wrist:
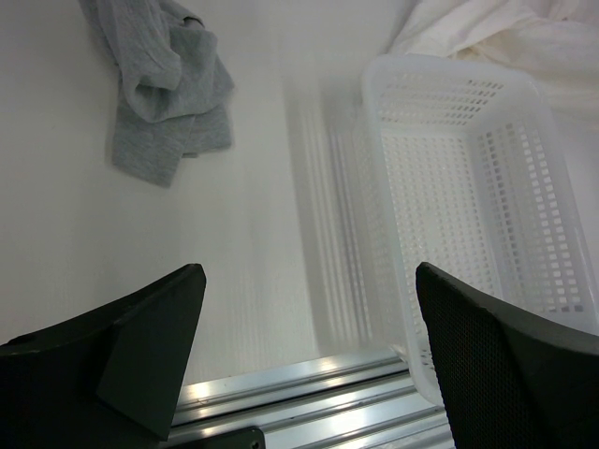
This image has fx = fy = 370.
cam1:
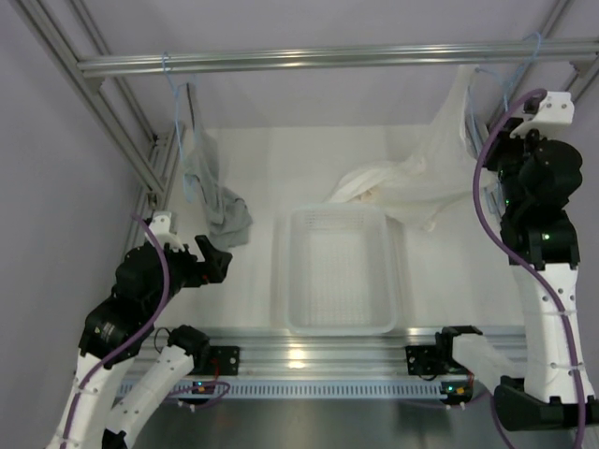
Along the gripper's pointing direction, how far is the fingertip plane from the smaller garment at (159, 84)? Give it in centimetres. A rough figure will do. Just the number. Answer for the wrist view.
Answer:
20
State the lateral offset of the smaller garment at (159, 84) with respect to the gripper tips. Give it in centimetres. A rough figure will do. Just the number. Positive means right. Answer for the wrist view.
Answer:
-12
